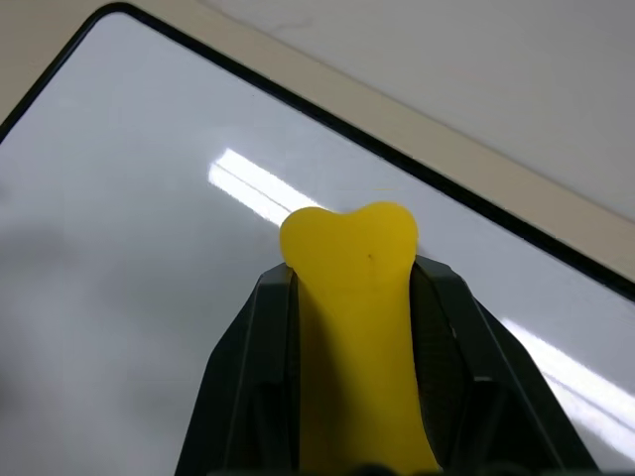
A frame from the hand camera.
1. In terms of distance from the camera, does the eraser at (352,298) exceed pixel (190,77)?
No
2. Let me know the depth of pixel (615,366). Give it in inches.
3.8 inches
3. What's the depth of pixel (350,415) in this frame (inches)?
3.2 inches
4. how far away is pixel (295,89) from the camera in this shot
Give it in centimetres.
12.9 centimetres
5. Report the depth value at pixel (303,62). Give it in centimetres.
13.2 centimetres
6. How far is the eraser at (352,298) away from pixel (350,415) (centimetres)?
2.4 centimetres
